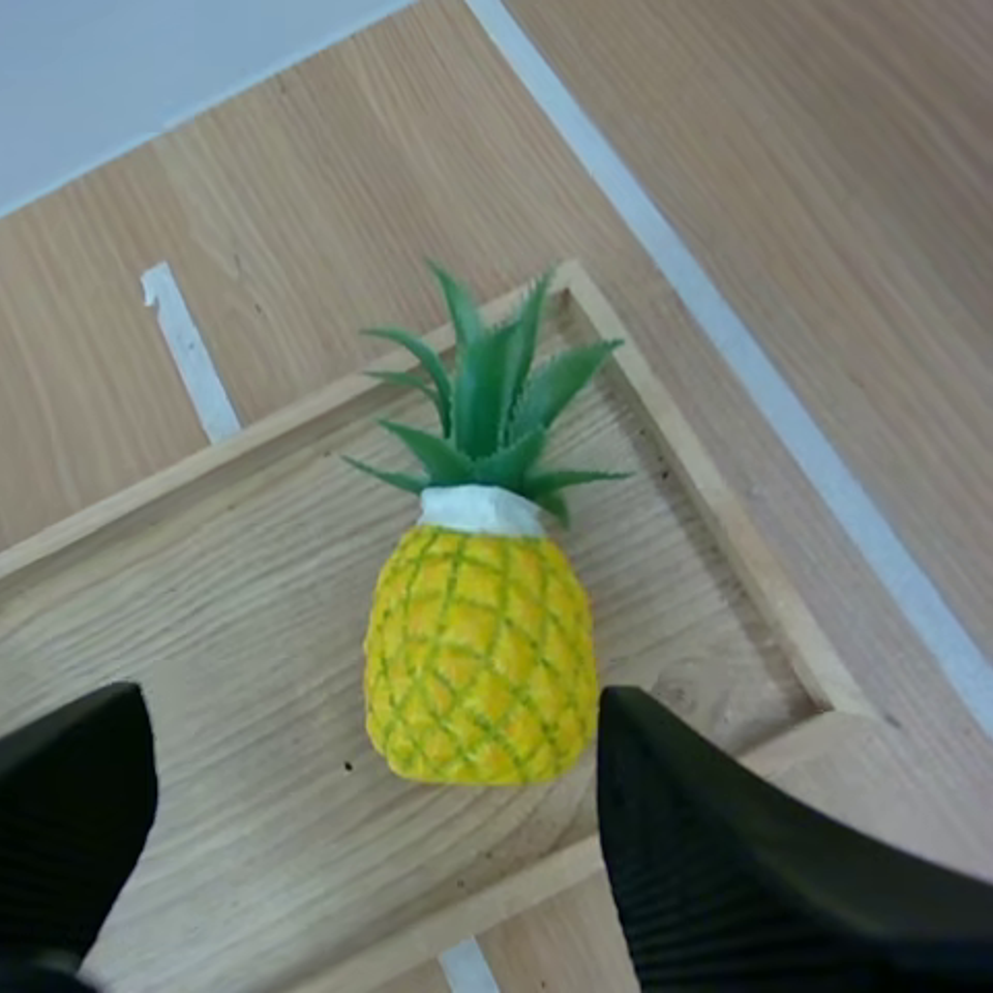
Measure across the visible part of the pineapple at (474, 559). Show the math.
Actual size ≈ 10.9 cm
Edges: (454, 782), (497, 322)
Size in pixels = √((497 − 454)² + (782 − 322)²) = 462 px
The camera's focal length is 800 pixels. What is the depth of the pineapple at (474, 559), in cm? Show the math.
Distance = focal length × actual size / size in pixels = 800 × 10.9 / 462 = 18.9 cm
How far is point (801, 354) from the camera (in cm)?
25.8
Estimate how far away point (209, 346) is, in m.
0.290
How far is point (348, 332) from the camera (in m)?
0.284
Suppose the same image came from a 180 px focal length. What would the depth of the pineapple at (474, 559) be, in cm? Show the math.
Distance = focal length × actual size / size in pixels = 180 × 10.9 / 462 = 4.2 cm
